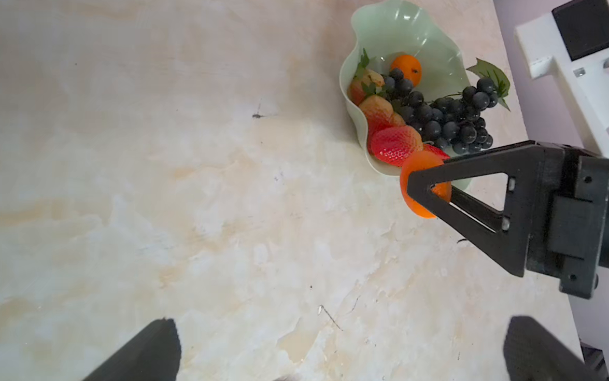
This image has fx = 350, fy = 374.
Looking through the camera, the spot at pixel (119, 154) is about 27.1 cm away.
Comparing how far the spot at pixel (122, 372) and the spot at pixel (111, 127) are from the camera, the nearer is the spot at pixel (122, 372).
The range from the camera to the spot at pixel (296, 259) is 33.6 cm.
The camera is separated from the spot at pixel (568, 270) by 16.4 cm.
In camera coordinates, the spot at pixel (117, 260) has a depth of 26.4 cm.
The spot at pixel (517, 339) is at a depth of 9.0 cm.
